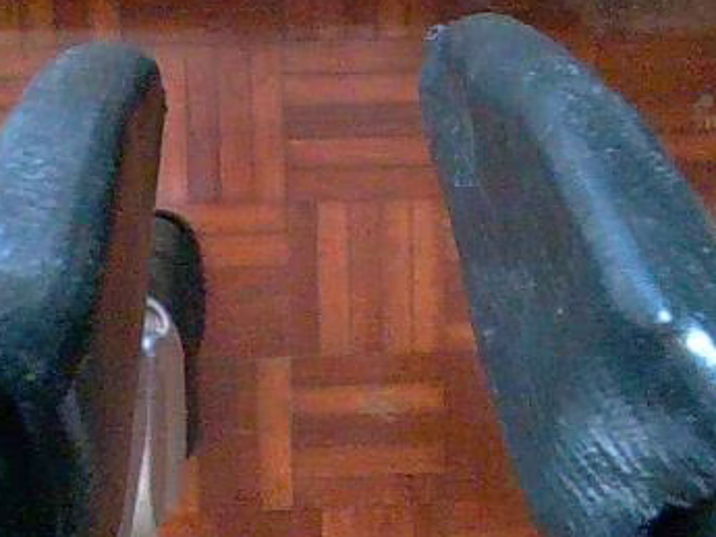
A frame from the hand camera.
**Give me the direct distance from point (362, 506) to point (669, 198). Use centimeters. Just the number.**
68.9

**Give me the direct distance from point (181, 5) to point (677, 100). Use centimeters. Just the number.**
41.9

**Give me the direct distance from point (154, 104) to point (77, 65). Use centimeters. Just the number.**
0.9

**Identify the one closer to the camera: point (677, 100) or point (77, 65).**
point (77, 65)

